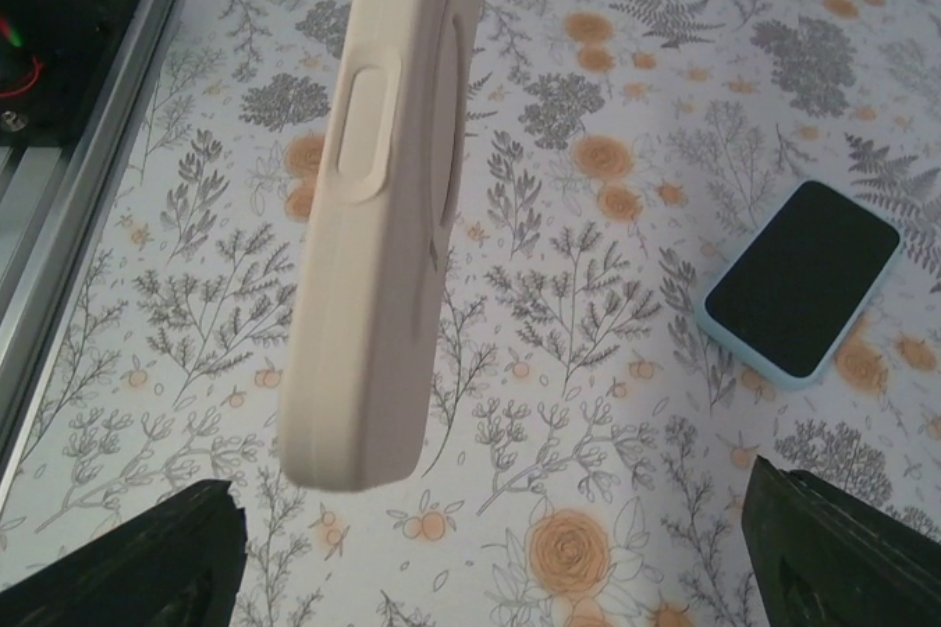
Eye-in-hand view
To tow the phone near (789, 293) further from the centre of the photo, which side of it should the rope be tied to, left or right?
right
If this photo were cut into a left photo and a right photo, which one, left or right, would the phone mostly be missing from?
left
